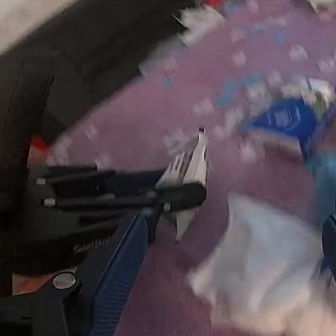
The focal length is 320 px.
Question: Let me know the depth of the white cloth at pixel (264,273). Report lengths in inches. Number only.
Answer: 6.1

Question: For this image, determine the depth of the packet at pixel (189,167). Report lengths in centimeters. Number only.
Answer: 23.7

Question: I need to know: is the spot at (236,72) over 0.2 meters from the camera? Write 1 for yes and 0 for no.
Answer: 1

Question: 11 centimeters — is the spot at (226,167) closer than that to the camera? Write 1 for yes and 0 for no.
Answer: 0

